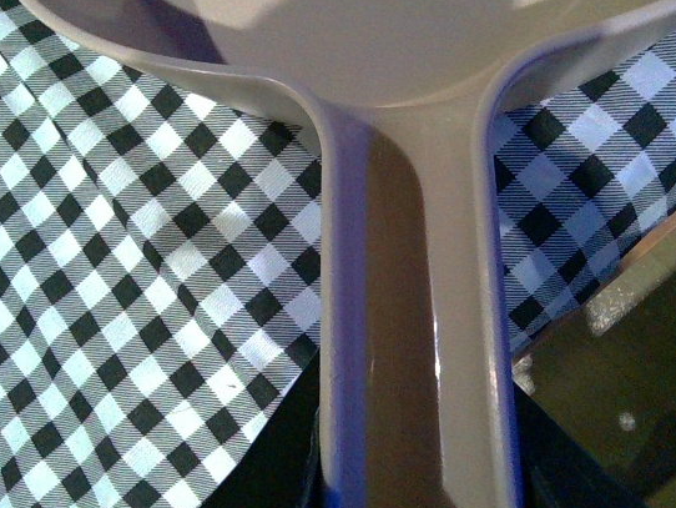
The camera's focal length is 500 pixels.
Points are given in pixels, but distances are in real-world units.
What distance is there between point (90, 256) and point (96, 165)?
34 mm.
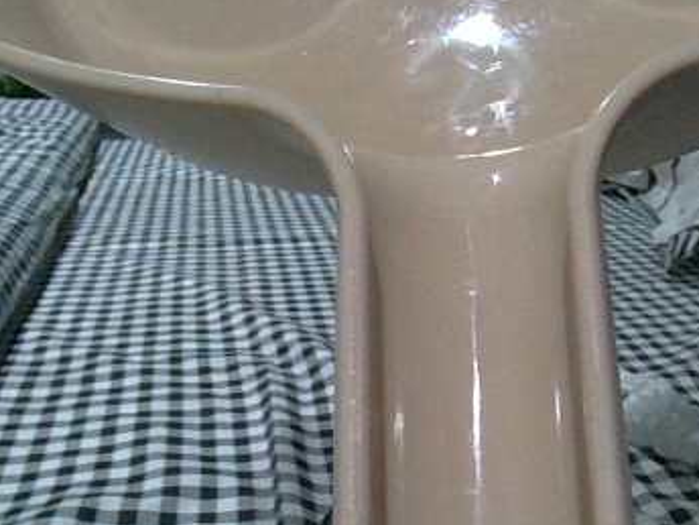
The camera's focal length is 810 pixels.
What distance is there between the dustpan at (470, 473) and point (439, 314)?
19 mm.
